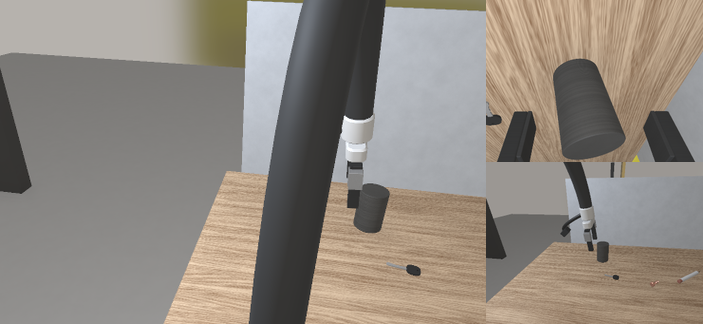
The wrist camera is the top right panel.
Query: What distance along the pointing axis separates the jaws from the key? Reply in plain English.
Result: 6.2 cm along the approach axis.
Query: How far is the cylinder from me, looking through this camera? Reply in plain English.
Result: 13.1 cm.
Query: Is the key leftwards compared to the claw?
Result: Yes
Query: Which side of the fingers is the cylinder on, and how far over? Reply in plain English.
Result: Estimate: 0.2 cm to the left.
